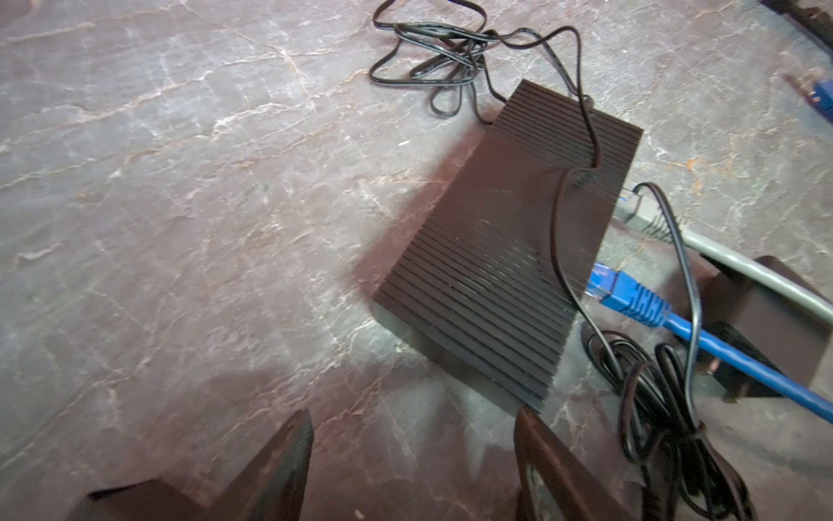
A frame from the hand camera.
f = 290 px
(1) Sliding the grey plug at (632, 207) toward the switch? Push it left or right, as the camera sees it?
Solution: left
(2) Would pulling the grey plug at (632, 207) toward the switch mean dragging it to the right in the image?
Solution: no
(3) If you stood in front of the camera looking at it, would the blue plug at (625, 298) be on your left?
Solution: yes
